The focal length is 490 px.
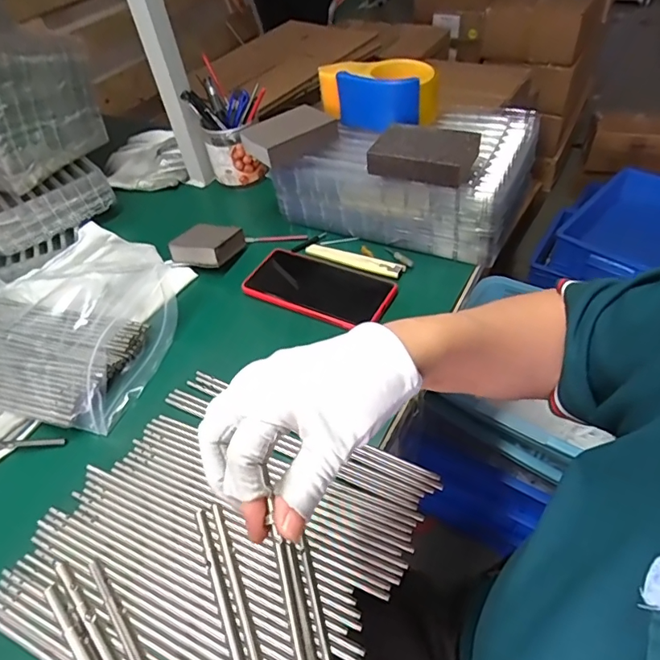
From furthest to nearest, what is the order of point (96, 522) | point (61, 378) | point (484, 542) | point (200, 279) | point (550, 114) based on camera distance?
1. point (550, 114)
2. point (484, 542)
3. point (200, 279)
4. point (61, 378)
5. point (96, 522)

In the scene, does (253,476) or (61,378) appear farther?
(61,378)

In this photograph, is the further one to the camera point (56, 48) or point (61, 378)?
point (56, 48)

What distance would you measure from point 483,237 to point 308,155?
22.3cm

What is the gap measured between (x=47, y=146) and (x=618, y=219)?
135.8 centimetres

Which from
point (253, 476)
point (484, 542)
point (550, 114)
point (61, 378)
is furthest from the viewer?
point (550, 114)

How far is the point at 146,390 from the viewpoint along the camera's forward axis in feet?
1.59

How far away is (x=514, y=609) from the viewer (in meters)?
0.25

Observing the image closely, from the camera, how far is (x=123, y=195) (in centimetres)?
73.4

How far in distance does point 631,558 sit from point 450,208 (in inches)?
15.03

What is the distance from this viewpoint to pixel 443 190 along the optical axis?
1.652 feet

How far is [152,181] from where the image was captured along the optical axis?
0.73 m

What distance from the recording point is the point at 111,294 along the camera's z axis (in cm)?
58.1

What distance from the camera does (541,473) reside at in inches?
30.13

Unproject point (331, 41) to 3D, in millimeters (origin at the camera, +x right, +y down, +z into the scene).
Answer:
(3, -728, 1238)

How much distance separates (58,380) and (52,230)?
10.73 inches

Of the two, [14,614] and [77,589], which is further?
[14,614]

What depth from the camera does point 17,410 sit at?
0.47 metres

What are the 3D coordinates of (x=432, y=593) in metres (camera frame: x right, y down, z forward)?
(0.101, 0.259, 0.482)

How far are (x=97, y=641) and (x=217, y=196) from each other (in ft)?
2.10

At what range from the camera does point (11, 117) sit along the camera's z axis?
589 millimetres

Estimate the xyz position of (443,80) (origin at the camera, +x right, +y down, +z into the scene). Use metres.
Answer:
(0.279, -0.611, 1.202)

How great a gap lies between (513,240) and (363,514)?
5.836 ft
